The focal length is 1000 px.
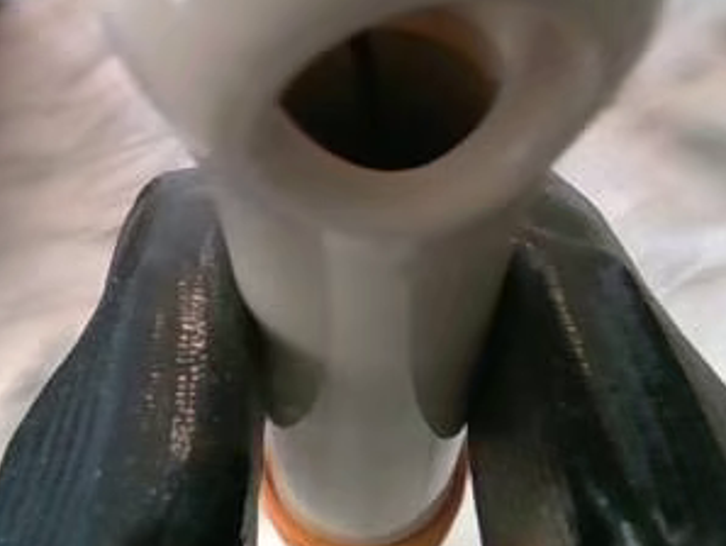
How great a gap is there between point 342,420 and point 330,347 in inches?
0.52

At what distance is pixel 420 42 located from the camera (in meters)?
0.072

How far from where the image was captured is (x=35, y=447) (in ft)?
0.214

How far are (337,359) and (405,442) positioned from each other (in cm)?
1.9

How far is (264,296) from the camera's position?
7.3 centimetres

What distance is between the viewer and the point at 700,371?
0.088 m

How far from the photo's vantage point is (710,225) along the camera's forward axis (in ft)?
3.206

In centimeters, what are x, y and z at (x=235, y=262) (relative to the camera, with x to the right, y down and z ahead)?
(-0.9, -0.1, 7.3)

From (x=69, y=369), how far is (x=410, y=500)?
46 mm

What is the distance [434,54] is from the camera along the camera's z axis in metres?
0.071

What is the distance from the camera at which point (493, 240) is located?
0.230ft

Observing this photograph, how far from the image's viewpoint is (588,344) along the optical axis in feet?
0.228

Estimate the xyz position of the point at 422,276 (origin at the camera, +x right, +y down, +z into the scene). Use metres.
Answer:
(0.004, 0.000, 0.069)

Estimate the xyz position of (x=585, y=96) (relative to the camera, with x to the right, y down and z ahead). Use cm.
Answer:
(1.6, -1.3, 7.2)

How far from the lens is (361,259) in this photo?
0.219 feet
